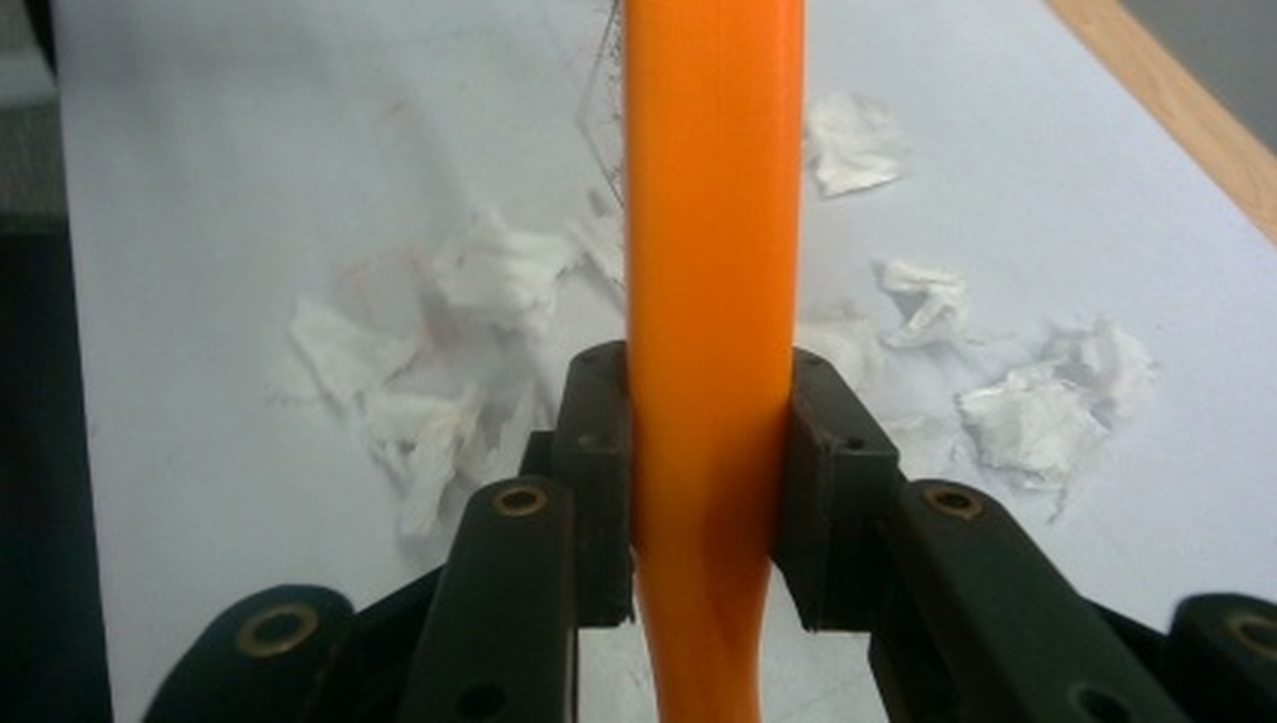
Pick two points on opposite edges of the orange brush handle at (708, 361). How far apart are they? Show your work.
Actual span ≈ 2.1 cm
Opposite edges: (630, 361), (790, 361)
Span in the image = 790 − 630 = 160 px
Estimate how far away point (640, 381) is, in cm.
8.9
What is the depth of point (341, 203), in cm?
24.7
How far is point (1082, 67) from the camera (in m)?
0.362
